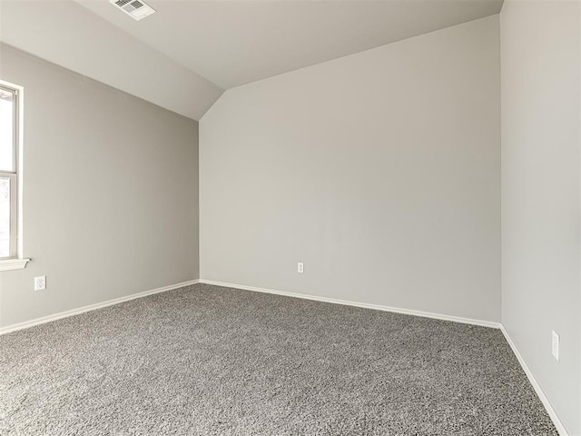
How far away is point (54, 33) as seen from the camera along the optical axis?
246 centimetres

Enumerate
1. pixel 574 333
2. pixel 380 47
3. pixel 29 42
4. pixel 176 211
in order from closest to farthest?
pixel 574 333
pixel 29 42
pixel 380 47
pixel 176 211

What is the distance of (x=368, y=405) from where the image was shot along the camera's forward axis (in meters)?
1.46

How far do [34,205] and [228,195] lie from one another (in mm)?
1989

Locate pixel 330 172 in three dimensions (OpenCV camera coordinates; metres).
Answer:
(0.44, -0.50, 3.28)

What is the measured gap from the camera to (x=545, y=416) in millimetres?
1374

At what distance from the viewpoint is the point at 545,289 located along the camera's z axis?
147cm

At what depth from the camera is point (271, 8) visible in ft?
8.00

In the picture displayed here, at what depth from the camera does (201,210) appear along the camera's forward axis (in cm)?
423

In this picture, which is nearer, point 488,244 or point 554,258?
point 554,258

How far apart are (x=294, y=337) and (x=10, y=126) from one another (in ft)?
9.62

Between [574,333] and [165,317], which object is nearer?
[574,333]

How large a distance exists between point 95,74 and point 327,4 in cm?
231

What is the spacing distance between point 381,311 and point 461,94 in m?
2.13

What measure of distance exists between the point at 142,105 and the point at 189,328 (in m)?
2.61

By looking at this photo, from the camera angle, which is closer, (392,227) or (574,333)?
(574,333)

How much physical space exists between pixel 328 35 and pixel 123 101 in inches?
90.4

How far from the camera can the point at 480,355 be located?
6.56 ft

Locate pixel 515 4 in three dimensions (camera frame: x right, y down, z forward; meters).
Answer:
(1.52, -1.45, 2.03)

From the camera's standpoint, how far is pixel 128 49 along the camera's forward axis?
2.88 metres

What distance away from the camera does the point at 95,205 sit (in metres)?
3.07

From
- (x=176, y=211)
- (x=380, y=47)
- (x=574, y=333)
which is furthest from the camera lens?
(x=176, y=211)

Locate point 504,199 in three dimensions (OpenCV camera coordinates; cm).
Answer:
(170, -15, 238)
